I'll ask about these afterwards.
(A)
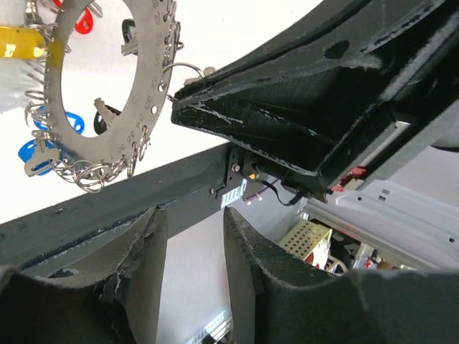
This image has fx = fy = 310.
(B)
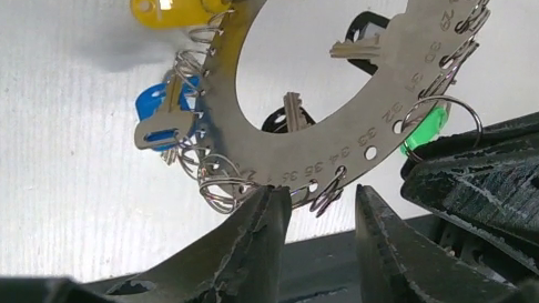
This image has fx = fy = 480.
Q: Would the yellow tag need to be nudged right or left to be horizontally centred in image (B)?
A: right
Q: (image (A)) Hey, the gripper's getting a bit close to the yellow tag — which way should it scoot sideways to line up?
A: left
